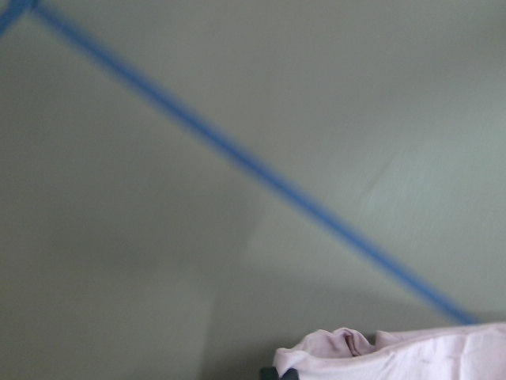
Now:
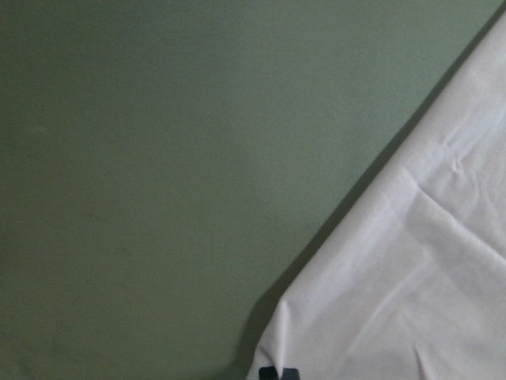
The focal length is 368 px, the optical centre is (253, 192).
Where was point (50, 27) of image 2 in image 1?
out of view
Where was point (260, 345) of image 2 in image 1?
out of view
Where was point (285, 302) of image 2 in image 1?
out of view
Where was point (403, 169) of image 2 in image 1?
out of view
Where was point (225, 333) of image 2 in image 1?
out of view
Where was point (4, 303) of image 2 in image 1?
out of view
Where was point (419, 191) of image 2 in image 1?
out of view
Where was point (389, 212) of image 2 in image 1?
out of view
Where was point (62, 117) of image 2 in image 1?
out of view
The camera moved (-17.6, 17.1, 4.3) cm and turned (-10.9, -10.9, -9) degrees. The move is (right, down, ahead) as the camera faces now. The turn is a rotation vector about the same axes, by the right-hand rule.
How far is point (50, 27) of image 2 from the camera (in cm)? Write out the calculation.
Same point in image 1: out of view, so can't triangulate
Depth ≈ 15.8 cm
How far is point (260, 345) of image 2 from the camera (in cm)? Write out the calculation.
Same point in image 1: out of view, so can't triangulate
Depth ≈ 15.7 cm
